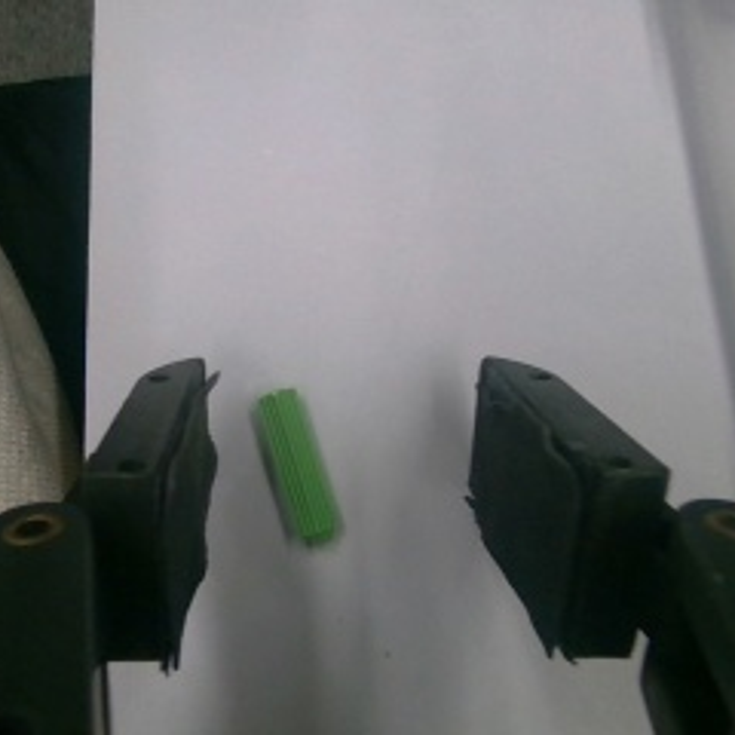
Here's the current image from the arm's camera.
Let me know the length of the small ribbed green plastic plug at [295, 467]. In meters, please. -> Somewhere around 0.026m.
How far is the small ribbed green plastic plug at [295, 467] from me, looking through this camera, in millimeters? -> I'd say 109mm.
